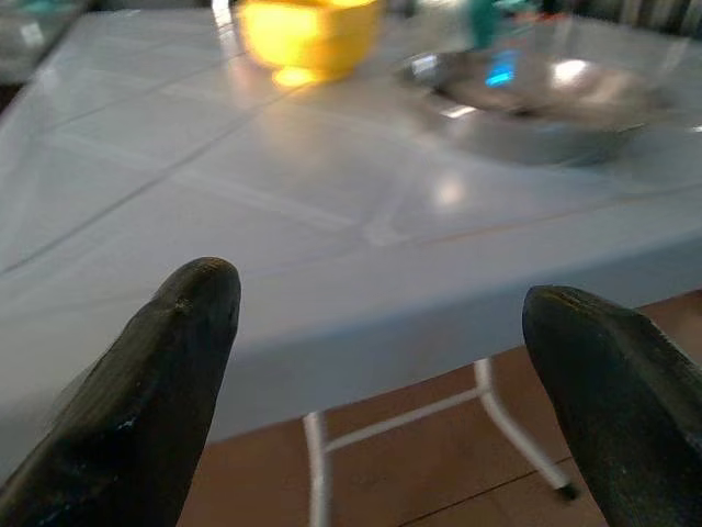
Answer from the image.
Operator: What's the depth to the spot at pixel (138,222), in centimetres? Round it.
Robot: 19
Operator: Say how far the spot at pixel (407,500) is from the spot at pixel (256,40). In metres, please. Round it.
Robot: 0.77
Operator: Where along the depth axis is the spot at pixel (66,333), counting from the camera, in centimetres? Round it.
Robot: 14
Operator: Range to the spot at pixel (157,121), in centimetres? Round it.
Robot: 29
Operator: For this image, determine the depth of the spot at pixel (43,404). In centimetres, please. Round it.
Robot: 12
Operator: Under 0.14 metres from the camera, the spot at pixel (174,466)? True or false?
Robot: true
